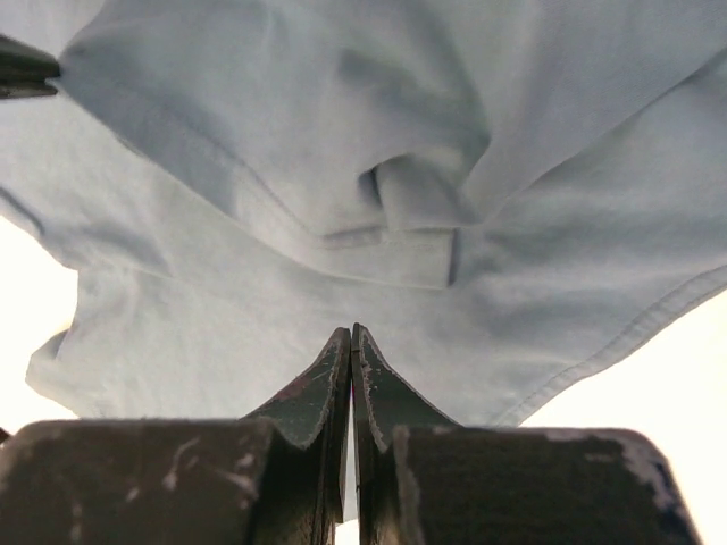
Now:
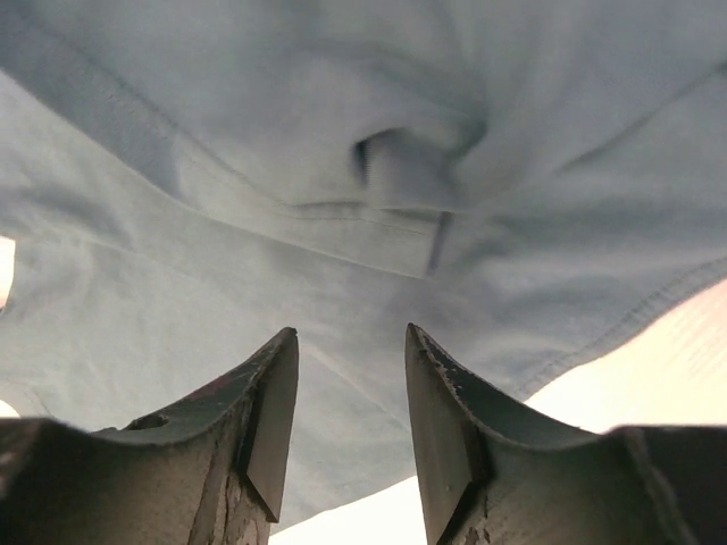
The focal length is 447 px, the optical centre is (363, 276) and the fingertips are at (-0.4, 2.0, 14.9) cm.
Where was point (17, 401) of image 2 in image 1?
[83, 412]
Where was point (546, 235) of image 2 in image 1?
[538, 250]
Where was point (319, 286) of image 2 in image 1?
[331, 305]
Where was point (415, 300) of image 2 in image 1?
[418, 315]
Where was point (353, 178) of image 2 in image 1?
[369, 204]
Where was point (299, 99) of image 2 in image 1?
[324, 130]
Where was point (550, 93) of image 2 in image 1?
[533, 110]
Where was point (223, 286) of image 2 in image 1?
[248, 306]
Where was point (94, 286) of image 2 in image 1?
[140, 309]
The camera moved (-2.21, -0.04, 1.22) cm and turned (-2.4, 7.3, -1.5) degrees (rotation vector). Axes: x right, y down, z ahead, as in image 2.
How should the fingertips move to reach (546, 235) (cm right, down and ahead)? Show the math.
In image 1: (538, 250)
Lens distortion: small
Corrected for the turn = (538, 250) rotated by (2.4, -7.3, 1.5) degrees = (476, 236)
Disparity in x = 476 - 546 = -70 px
Pixels from centre = 476 - 363 = 113 px
Depth = (focal length * move right - pixels from centre * move ahead) / disparity = (447 * (-2.21) - 113 * 1.22) / (-70) = (-987.87 - 137.86) / (-70) = -1125.73 / (-70) = 16.1 cm
Right of the camera = (x - centre x) * depth / focal length = (546 - 363) * 16.1 / 447 = 6.6 cm
Down from the camera = (y - centre y) * depth / focal length = (235 - 276) * 16.1 / 447 = -1.5 cm
Offset = (right, down, depth) - fingertips = (6.6, -1.5, 16.1) - (-0.4, 2.0, 14.9) = (7.0, -3.5, 1.2) cm
Between the fingers? no
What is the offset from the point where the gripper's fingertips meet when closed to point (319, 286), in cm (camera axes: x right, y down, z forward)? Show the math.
In image 1: (331, 305)
Lens distortion: small
Corrected for the turn = (331, 305) rotated by (2.4, -7.3, 1.5) degrees = (273, 285)
Disparity in x = 273 - 319 = -46 px
Pixels from centre = 273 - 363 = -90 px
Depth = (focal length * move right - pixels from centre * move ahead) / disparity = (447 * (-2.21) - (-90) * 1.22) / (-46) = (-987.87 - (-109.8)) / (-46) = -878.07 / (-46) = 19.1 cm
Right of the camera = (x - centre x) * depth / focal length = (319 - 363) * 19.1 / 447 = -1.9 cm
Down from the camera = (y - centre y) * depth / focal length = (286 - 276) * 19.1 / 447 = 0.4 cm
Offset = (right, down, depth) - fingertips = (-1.9, 0.4, 19.1) - (-0.4, 2.0, 14.9) = (-1.5, -1.6, 4.2) cm
Between the fingers? no
